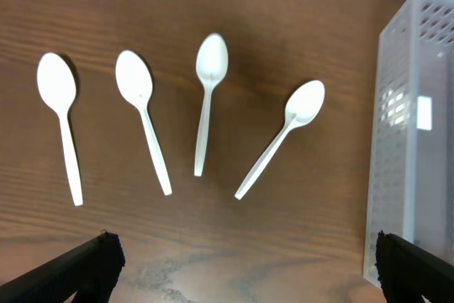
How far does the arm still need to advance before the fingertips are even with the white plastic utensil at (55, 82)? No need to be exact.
23 cm
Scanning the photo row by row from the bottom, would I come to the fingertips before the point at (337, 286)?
no
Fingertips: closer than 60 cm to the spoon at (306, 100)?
yes
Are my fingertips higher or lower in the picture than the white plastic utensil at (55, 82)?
lower
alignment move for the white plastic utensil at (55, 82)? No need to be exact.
left 21 cm / up 1 cm
